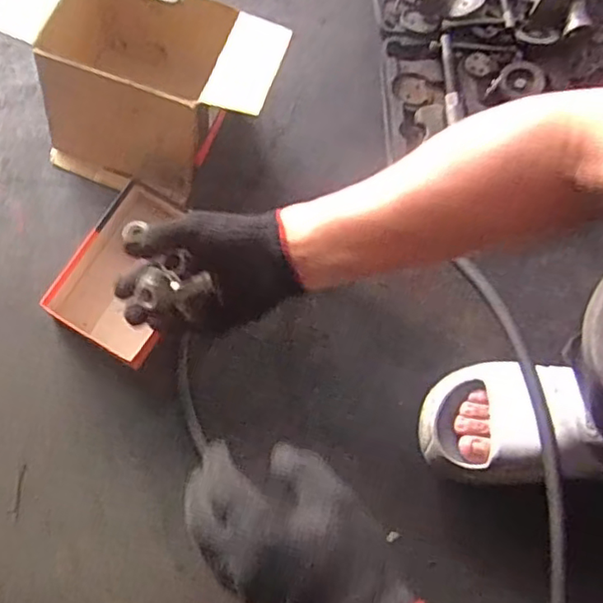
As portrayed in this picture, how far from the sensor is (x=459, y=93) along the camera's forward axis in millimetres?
789

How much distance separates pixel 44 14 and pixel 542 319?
65.7 cm

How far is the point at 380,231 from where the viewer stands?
0.47 meters

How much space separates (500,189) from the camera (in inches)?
17.34

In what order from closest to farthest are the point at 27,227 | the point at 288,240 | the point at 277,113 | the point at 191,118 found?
1. the point at 288,240
2. the point at 191,118
3. the point at 27,227
4. the point at 277,113

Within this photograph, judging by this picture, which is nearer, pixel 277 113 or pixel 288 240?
pixel 288 240

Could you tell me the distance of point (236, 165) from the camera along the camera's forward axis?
0.78 metres

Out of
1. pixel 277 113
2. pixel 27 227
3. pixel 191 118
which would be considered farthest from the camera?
pixel 277 113

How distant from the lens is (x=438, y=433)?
64.1 centimetres

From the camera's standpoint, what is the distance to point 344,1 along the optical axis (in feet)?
2.75

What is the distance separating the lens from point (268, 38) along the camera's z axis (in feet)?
2.15

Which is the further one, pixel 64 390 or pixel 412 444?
pixel 412 444

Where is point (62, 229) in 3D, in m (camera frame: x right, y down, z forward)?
(-0.288, -0.085, 0.695)

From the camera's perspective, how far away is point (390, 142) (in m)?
0.76

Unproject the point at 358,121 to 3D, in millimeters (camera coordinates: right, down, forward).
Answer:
(64, -218, 772)

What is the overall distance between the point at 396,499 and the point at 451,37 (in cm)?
57.2

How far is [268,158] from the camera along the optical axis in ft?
2.55

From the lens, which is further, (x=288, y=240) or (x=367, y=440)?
(x=367, y=440)

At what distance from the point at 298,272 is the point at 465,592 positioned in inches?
16.27

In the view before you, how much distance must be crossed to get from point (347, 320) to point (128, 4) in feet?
1.44

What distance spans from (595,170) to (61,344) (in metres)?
0.52

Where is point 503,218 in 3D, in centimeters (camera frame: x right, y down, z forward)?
(13.9, -5.7, 45.5)

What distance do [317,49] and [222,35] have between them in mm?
157
